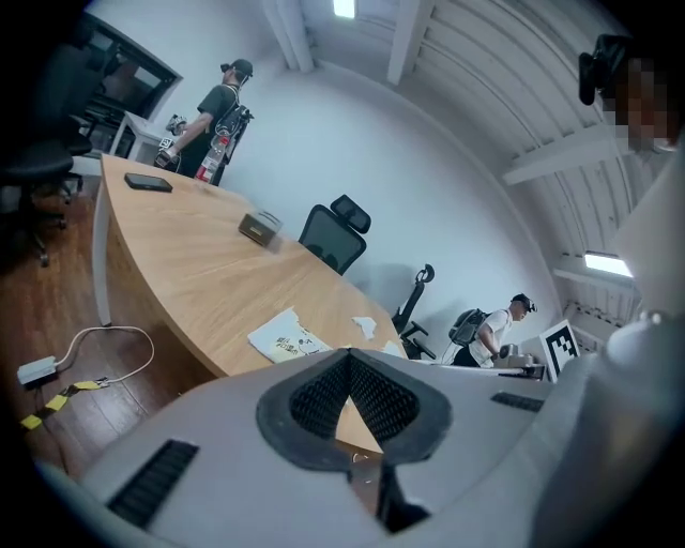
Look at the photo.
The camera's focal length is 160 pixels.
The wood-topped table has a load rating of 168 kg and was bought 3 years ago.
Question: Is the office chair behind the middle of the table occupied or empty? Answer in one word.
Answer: Empty

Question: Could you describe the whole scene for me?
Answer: A wide fisheye view shows a room with white walls, a beamed ceiling and a dark wood floor, with a gripper in the foreground. A long wood-topped table holds a dark flat object, a small box and a crumpled white packet. Two people in caps stand in the background, one at the left and one at the right.

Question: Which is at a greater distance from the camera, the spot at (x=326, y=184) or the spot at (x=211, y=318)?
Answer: spot at (x=326, y=184)

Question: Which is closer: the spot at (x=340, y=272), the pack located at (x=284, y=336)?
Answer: pack located at (x=284, y=336)

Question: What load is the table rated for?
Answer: 168 kg

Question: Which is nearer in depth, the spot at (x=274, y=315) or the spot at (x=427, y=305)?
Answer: spot at (x=274, y=315)

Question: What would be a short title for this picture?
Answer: Gripper's view of a workroom

